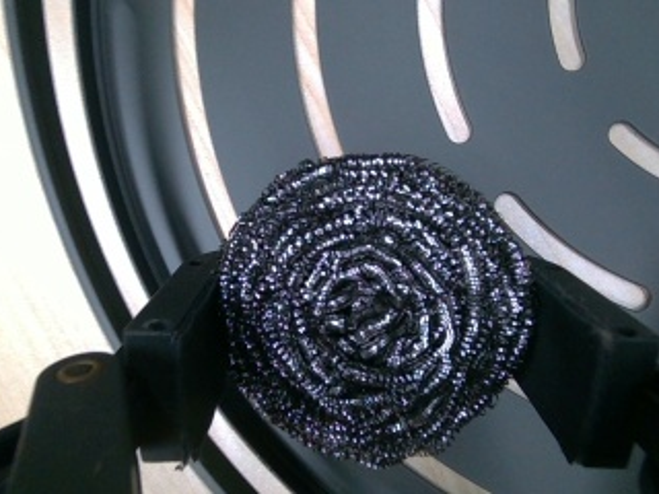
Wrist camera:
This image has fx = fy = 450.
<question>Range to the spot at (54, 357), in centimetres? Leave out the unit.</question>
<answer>15.6</answer>
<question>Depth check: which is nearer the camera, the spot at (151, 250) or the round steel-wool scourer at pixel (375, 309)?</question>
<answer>round steel-wool scourer at pixel (375, 309)</answer>
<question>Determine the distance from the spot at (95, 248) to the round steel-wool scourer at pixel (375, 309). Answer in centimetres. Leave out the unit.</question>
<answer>12.0</answer>
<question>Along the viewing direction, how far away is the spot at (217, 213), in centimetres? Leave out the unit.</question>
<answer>14.9</answer>
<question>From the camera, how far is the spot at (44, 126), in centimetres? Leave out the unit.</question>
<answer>14.9</answer>
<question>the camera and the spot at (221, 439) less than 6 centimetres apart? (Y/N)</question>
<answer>N</answer>
